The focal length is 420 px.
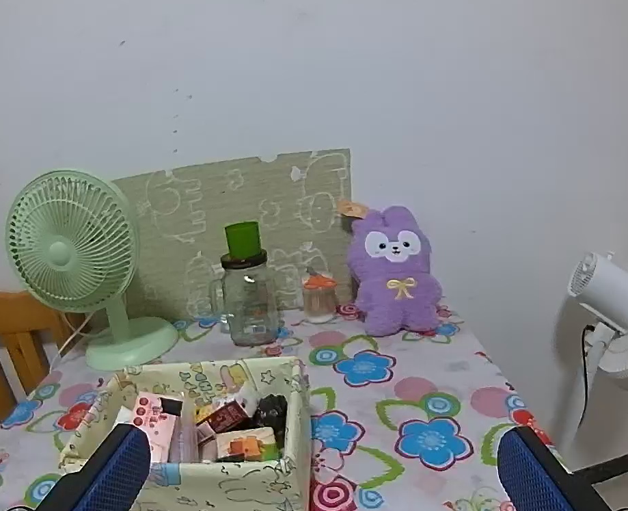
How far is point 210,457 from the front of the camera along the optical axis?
338 millimetres

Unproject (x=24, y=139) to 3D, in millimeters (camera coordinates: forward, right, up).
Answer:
(674, -573, 250)

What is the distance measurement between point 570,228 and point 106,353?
35.72 inches

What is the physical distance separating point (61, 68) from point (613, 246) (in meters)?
1.193

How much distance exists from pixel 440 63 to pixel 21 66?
80.2 cm

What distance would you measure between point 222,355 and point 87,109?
518mm

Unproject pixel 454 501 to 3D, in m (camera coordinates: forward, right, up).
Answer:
(0.305, 0.122, -0.210)

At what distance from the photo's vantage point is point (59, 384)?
0.561 meters

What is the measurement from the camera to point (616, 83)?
0.674 m

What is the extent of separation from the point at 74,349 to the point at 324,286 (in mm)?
481

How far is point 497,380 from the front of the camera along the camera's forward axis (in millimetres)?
480

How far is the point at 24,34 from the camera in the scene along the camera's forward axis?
61.3cm

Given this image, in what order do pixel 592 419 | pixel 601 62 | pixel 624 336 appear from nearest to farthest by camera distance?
pixel 624 336, pixel 601 62, pixel 592 419

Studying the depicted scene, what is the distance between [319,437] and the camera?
41.7 centimetres

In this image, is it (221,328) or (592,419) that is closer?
(221,328)

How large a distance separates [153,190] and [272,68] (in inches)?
11.77

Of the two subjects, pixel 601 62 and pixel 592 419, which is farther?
pixel 592 419

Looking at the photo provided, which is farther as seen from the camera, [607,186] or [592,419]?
[592,419]

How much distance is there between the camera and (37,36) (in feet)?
2.030

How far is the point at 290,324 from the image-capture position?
709 mm

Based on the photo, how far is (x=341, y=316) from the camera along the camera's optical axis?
0.715m

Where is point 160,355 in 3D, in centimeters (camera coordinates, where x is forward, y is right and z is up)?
(63.7, -25.0, -15.7)

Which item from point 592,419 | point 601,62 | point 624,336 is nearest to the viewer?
point 624,336
